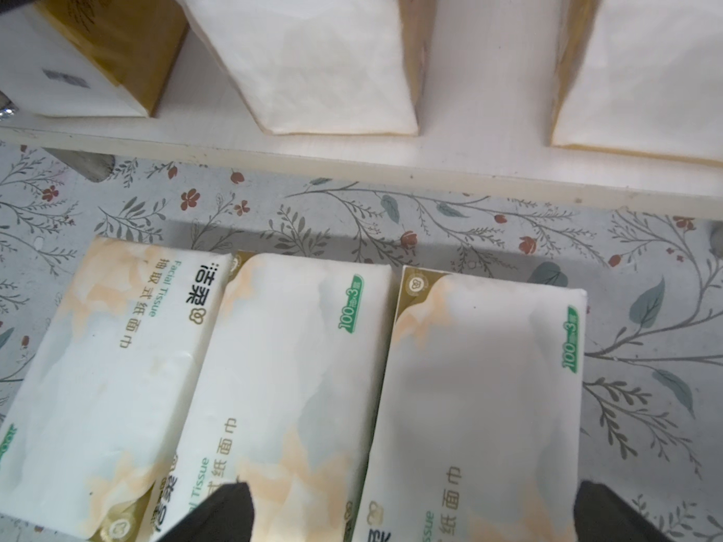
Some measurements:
Looking at the image, is the white tissue pack near (464, 540) situated on the gripper's left or right? Return JSON. -> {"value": "right"}
In the gripper's own frame, what's the up/down move from the current aim to the white tissue pack near (464, 540) in millimetres? Roughly is fine. Return JSON. Count down as positive. -> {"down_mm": 46}
Distance the end effector must still advance to draw level with the white tissue pack near (464, 540) in millimetres? Roughly is fine. Return JSON. -> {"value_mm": 20}
